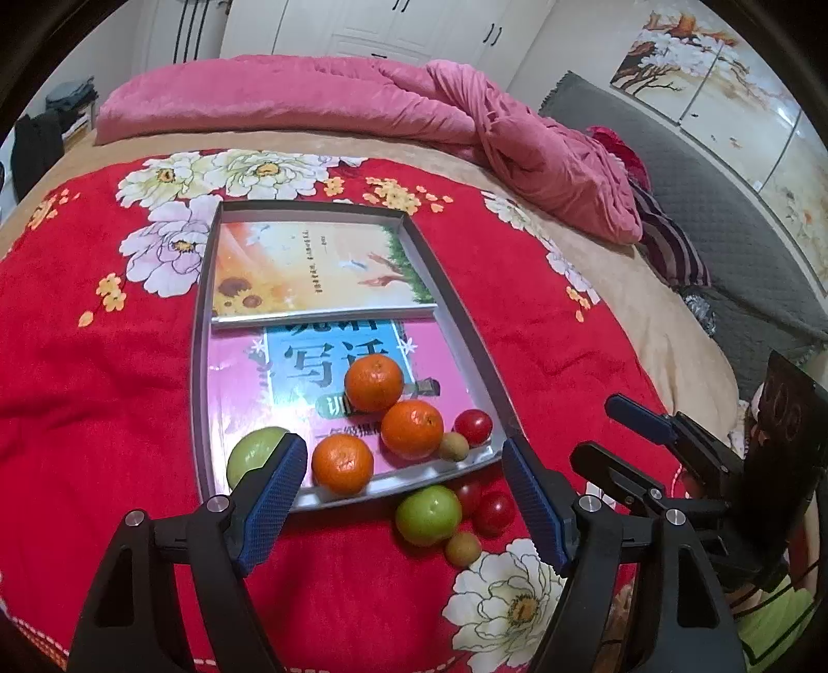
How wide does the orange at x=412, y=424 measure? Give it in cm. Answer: The orange at x=412, y=424: about 4.0 cm.
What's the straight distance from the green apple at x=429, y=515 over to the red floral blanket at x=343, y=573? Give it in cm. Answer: About 6.9 cm apart.
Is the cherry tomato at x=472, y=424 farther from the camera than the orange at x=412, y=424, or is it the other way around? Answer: The cherry tomato is the more distant one.
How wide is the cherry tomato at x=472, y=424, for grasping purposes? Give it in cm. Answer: Around 2.8 cm, I'd say.
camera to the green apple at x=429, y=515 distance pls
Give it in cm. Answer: I'd estimate 17.0 cm.
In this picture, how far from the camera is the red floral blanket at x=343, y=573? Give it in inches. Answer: The red floral blanket at x=343, y=573 sits about 6.4 in away.
